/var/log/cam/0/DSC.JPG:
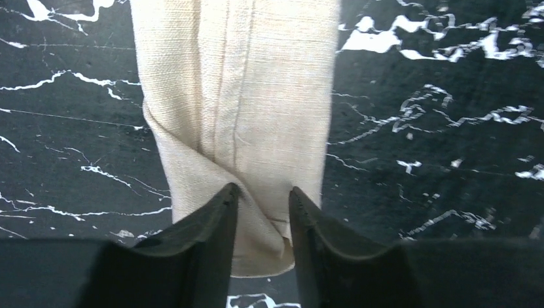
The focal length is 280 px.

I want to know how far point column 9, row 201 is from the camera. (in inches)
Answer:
6.0
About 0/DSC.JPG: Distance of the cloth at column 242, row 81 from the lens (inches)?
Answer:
5.2
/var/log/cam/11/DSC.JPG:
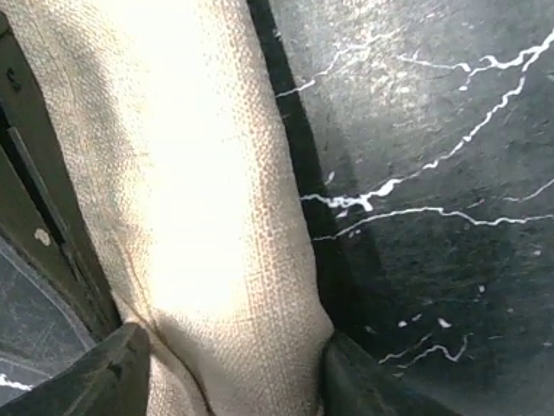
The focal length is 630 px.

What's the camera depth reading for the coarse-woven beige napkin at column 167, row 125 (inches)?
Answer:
5.3
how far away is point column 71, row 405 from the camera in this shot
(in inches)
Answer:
3.5
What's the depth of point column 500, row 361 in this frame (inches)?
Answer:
5.5
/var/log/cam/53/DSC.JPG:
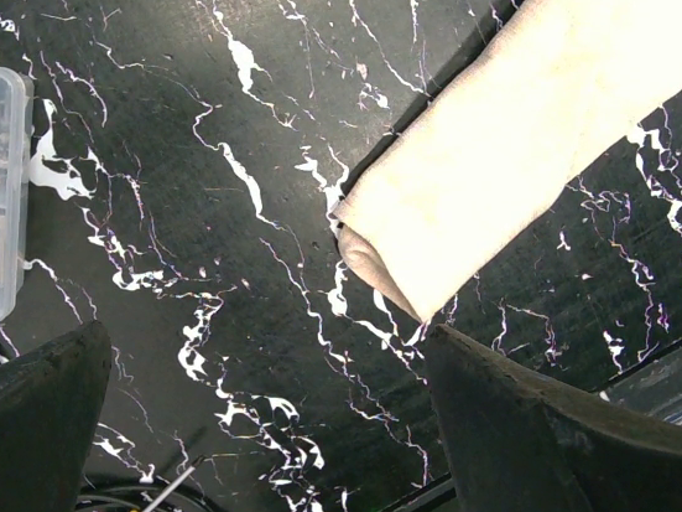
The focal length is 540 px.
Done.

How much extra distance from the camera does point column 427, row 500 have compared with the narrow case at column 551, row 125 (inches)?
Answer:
5.2
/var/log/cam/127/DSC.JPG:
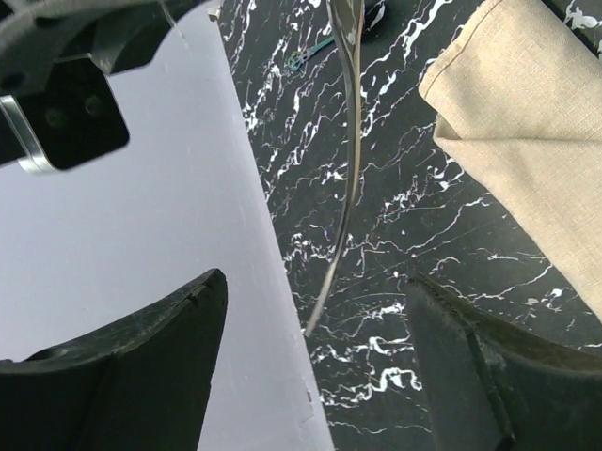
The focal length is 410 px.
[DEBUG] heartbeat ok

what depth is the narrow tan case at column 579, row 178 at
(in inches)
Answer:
9.4
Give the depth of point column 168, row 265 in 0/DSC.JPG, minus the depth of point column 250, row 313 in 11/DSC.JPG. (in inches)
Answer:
-3.2
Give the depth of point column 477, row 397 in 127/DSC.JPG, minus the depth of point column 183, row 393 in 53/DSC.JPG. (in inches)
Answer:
-11.1
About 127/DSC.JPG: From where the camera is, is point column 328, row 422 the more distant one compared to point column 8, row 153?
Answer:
Yes.
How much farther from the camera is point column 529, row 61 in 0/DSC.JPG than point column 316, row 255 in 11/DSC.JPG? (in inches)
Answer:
1.0
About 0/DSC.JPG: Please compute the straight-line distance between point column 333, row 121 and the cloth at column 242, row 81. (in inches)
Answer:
2.5
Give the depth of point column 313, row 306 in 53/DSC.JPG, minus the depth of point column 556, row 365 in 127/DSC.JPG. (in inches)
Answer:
11.7
